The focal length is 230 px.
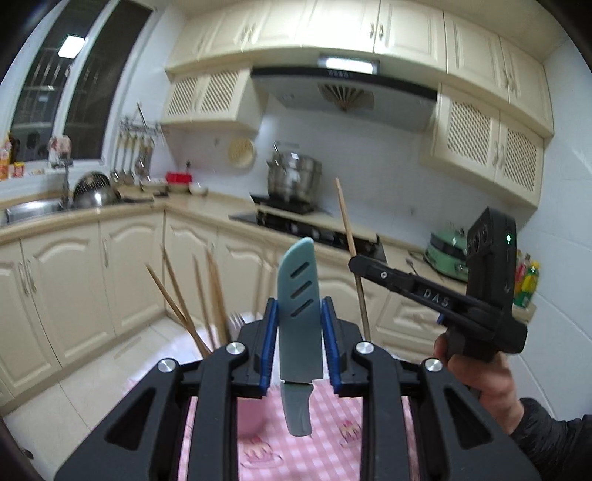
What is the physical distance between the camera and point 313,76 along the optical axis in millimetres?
811

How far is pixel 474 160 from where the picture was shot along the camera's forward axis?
2.671 ft

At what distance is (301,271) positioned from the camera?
128mm

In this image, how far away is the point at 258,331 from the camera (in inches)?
3.77

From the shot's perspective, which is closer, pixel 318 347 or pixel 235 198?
pixel 318 347

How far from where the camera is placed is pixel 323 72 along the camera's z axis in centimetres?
79.2

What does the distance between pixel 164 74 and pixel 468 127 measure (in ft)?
6.717

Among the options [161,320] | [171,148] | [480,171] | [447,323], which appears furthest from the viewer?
[171,148]

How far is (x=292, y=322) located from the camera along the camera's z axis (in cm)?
11.6

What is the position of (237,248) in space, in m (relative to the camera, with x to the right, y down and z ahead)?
(-0.276, 0.005, 1.016)

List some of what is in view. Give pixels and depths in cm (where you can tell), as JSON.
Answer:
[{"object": "green appliance", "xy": [446, 252], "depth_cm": 88.4}, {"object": "sink", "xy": [30, 209]}, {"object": "steel pot", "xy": [294, 178], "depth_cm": 108.1}, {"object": "light blue sheathed knife", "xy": [298, 296], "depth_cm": 12.2}]

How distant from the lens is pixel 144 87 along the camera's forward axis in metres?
1.045

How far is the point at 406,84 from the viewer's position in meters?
0.697

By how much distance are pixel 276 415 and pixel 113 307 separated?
1119mm

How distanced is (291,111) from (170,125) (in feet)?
3.172

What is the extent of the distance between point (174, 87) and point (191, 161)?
677 mm

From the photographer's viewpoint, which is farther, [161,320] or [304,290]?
[161,320]

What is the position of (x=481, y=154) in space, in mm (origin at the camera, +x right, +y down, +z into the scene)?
(919, -470, 792)
